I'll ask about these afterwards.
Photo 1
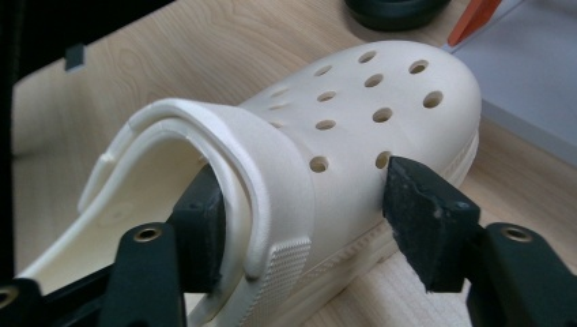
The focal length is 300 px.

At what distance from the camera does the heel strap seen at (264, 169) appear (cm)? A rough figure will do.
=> About 8 centimeters.
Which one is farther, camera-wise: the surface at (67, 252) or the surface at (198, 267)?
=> Probably the surface at (67, 252).
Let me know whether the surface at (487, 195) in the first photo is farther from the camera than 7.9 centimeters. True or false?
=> true
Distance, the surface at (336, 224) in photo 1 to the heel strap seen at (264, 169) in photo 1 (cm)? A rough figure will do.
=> It's about 3 centimeters.
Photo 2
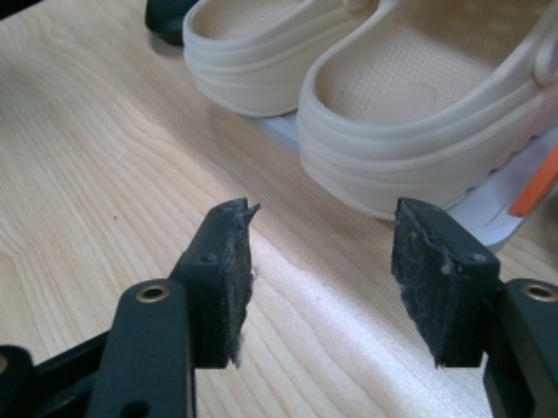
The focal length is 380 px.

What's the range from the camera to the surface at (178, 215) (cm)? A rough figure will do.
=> The camera is 22 centimeters from the surface at (178, 215).
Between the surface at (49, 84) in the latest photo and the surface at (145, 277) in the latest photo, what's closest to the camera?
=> The surface at (145, 277) in the latest photo.
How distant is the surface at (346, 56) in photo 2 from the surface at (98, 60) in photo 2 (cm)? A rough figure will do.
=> Looks like 26 centimeters.
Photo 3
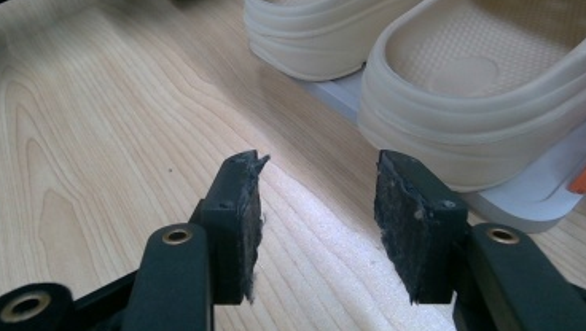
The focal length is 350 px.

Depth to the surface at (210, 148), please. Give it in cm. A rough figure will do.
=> 22 centimeters.
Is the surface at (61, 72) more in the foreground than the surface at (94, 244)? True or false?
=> false
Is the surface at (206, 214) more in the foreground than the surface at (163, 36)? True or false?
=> true
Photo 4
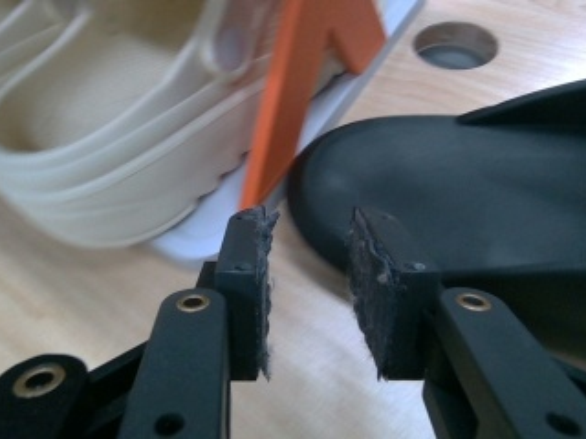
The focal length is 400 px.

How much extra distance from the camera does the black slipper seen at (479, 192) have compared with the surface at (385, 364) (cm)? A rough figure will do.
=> Close to 8 centimeters.
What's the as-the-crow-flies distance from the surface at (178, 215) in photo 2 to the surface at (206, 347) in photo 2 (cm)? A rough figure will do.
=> About 15 centimeters, straight-line.
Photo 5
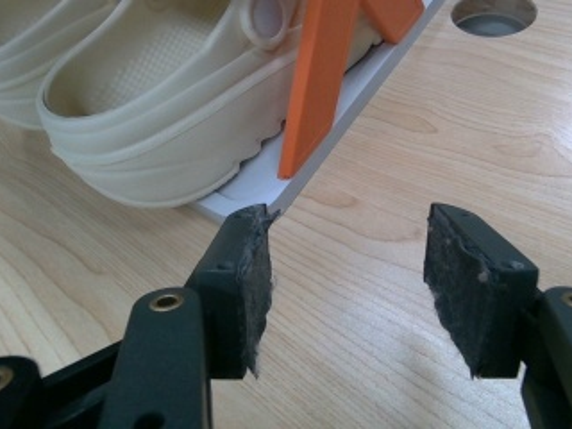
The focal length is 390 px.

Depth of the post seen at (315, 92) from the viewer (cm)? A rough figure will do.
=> 17 centimeters or so.
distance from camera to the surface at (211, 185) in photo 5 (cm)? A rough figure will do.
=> The camera is 18 centimeters from the surface at (211, 185) in photo 5.
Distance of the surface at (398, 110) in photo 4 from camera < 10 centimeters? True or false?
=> false
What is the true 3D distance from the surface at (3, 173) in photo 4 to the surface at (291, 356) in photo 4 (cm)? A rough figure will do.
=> About 13 centimeters apart.
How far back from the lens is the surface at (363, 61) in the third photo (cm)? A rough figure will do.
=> I'd say 22 centimeters.
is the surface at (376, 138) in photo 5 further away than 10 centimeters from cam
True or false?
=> true
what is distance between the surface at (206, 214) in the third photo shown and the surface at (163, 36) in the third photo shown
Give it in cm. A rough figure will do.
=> Approximately 28 centimeters.
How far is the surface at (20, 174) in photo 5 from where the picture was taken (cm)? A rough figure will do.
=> Somewhere near 25 centimeters.
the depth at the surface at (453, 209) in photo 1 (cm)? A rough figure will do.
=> Around 7 centimeters.
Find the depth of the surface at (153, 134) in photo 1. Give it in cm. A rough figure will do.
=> Estimated at 10 centimeters.
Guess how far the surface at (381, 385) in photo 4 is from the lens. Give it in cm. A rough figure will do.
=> Looks like 14 centimeters.
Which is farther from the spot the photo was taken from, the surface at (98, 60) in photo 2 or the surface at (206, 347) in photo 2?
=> That would be the surface at (98, 60) in photo 2.
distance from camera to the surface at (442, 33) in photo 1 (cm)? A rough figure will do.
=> 23 centimeters or so.
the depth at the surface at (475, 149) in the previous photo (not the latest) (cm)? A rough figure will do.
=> Roughly 17 centimeters.
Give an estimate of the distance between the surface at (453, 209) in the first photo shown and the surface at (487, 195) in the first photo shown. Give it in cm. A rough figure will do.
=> It's about 11 centimeters.
